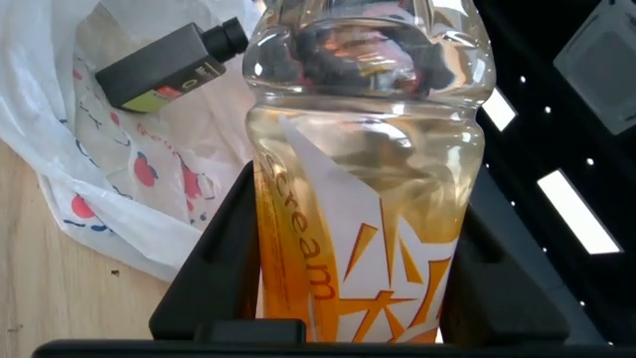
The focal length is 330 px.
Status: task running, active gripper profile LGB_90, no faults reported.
Depth reading at point (142, 198) (m)? Digits only. -> 0.27
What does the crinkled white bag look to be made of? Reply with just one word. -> Plastic
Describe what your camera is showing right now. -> A clear bottle with an orange and white label is held upright between dark gripper fingers, with a small black bottle lying on a printed white bag on a light wooden surface to the left.
Nearer to camera: point (590, 145), or point (186, 30)? -> point (186, 30)
Next: point (573, 116) or the dark bottle located at (170, 65), which is closer to the camera? -> dark bottle located at (170, 65)
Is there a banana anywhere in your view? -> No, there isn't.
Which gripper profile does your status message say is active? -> The active gripper profile is LGB_90.
